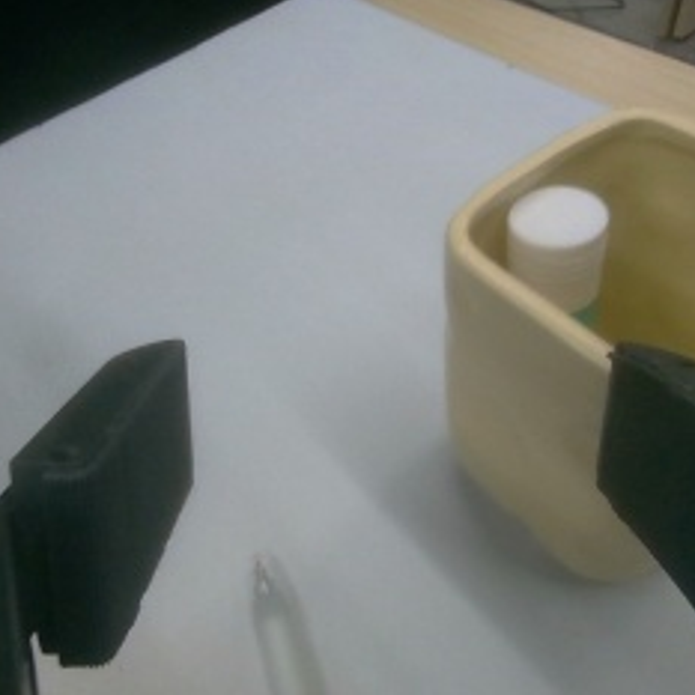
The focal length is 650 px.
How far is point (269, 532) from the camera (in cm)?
23.8
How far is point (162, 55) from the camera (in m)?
0.511
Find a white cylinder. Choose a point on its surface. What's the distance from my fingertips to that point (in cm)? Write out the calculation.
Where the fingertips would meet: at (387, 374), depth: about 11.2 cm
White cylinder: at (559, 216), depth: about 17.1 cm
Forward = object depth - fingertip depth = 17.1 - 11.2 = 5.9 cm
Right of the fingertips: about 5.0 cm
Down from the fingertips: about -3.8 cm
Straight-line distance = sqrt(forward^2 + right^2 + down^2) = sqrt(5.9^2 + 5.0^2 + (-3.8)^2) = 8.6 cm
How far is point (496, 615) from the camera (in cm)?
21.0
